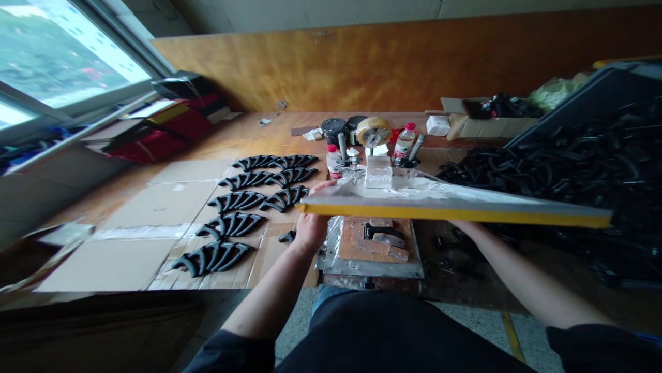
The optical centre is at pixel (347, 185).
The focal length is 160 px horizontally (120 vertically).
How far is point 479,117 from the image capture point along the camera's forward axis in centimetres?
69.5

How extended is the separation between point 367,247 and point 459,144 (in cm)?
86.0

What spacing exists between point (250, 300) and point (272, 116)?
1.400 metres

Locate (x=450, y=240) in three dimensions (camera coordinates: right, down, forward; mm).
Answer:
(318, 227, 501)

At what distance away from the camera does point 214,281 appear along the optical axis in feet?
1.521

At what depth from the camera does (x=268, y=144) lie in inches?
37.95

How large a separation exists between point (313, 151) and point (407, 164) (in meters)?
0.564

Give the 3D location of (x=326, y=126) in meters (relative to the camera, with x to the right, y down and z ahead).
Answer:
(-0.103, -0.373, 0.755)

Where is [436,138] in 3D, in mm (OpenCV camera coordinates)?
(511, -363, 931)

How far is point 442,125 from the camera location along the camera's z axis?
0.852 metres

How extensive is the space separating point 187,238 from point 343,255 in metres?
0.566

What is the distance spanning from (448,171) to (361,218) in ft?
1.534

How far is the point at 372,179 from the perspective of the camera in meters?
0.349

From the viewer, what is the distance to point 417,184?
37.4 cm

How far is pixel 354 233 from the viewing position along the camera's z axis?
1.510 ft

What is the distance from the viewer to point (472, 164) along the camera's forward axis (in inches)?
27.67

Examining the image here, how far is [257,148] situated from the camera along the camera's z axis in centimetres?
93.8
